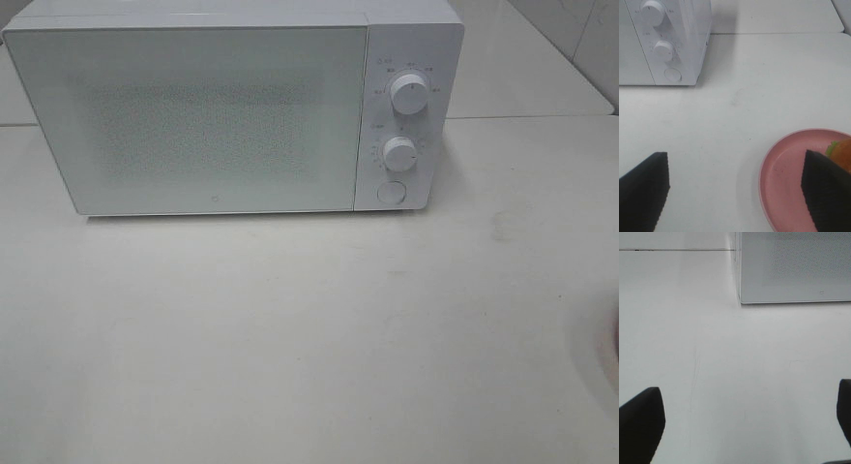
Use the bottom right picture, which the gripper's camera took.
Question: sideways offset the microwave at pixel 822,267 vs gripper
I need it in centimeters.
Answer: 14.3 cm right, approximately.

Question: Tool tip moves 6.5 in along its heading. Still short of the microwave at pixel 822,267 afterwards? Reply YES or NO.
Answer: YES

